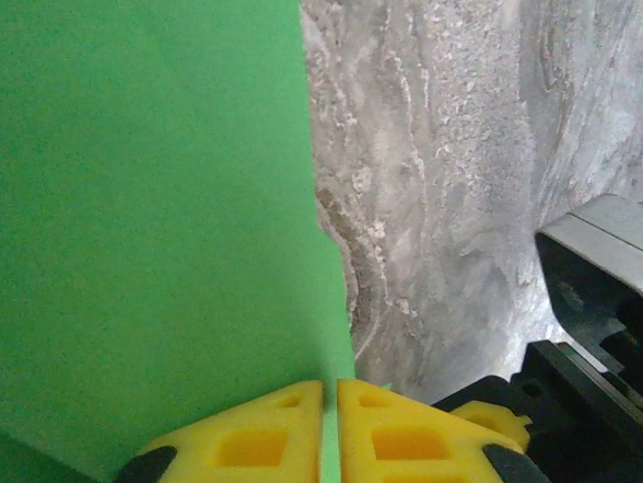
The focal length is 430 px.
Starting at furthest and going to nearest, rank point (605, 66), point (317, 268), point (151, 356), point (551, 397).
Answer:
point (605, 66), point (551, 397), point (317, 268), point (151, 356)

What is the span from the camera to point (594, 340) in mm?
133

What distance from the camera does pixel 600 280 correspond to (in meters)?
0.11

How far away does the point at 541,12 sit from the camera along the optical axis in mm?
136

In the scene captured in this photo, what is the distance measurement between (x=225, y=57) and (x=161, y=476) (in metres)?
0.06

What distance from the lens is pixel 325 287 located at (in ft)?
0.29

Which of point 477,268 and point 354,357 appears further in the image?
point 477,268

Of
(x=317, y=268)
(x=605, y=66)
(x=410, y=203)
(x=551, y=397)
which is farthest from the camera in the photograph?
(x=605, y=66)

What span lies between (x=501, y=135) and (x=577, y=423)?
0.10 meters

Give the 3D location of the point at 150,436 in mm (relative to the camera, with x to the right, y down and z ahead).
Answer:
(-26, 30, 66)

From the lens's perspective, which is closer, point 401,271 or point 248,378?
point 248,378

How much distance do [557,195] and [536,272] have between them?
45 millimetres

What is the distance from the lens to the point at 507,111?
0.457 ft

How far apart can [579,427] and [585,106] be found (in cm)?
16.3

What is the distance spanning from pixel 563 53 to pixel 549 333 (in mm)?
264

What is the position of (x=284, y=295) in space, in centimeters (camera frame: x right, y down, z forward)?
(-0.7, 1.0, 8.1)

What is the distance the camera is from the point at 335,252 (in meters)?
0.09

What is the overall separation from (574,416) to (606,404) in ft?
0.03

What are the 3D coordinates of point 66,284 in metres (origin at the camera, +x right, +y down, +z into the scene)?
(-0.030, 0.005, 0.051)

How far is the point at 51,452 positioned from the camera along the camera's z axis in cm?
5.6

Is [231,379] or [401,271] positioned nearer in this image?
[231,379]

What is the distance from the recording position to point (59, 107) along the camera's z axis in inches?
1.78

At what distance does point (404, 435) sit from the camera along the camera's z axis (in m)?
0.07
